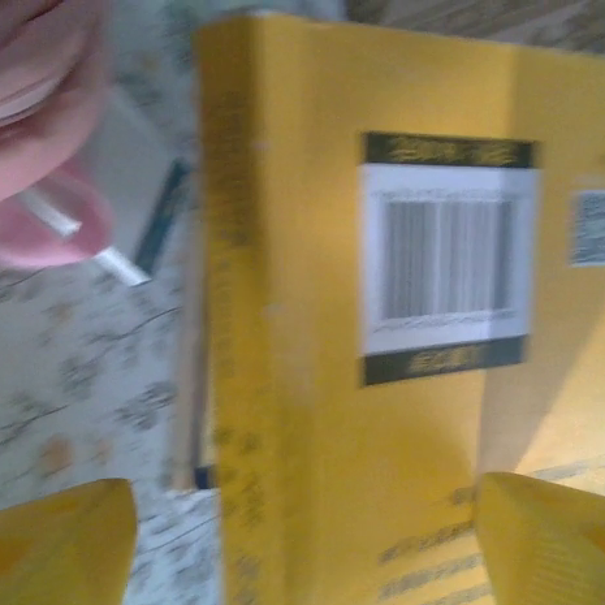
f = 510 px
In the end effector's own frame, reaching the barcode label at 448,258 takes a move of 2 cm to the right, 4 cm up and 1 cm forward.
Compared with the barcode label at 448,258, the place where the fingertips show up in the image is lower.
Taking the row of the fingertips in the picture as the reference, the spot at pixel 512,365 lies above it.
